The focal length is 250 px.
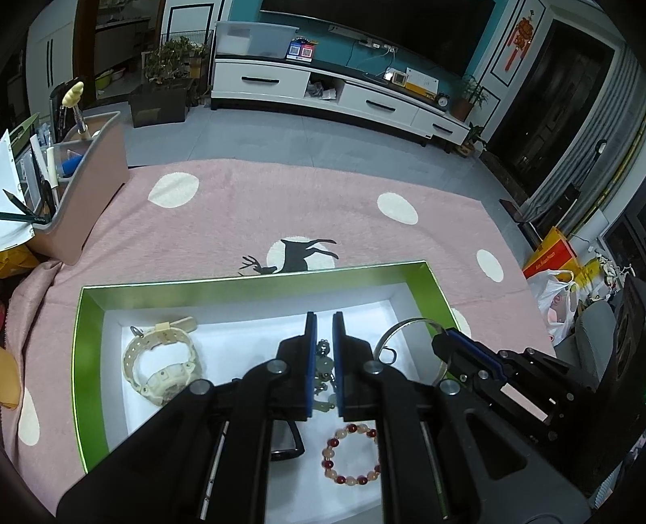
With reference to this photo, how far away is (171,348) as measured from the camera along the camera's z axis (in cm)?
16.8

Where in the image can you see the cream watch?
[161, 368]

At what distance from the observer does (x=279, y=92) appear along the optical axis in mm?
1302

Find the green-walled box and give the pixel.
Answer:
(78, 343)

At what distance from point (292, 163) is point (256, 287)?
109.2 centimetres

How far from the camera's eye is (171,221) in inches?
9.57

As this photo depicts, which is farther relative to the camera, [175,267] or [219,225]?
[219,225]

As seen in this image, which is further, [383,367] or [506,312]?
[506,312]

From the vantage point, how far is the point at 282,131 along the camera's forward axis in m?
1.321

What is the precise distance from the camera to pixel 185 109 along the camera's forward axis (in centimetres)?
112.9

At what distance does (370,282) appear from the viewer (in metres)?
0.207

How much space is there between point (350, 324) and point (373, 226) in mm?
149

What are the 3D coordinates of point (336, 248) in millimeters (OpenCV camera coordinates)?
(15, -9, 287)

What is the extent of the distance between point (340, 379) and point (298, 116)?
1748mm

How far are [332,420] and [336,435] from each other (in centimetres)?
1.5

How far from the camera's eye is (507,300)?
0.322 meters

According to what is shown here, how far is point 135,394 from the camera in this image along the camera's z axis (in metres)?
0.133

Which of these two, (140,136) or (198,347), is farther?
(140,136)

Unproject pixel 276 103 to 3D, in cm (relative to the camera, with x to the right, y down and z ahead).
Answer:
(-30.6, -100.1, 139.1)

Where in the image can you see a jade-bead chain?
[326,365]
